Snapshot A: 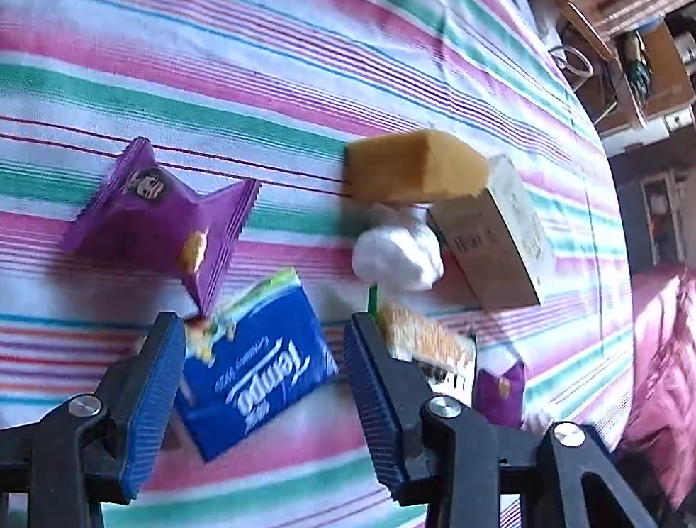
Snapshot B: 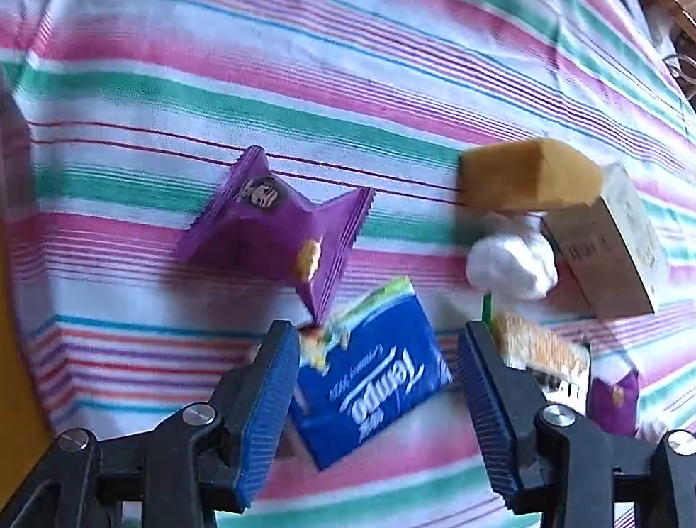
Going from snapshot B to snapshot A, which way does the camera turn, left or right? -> right
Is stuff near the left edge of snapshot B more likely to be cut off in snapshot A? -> yes
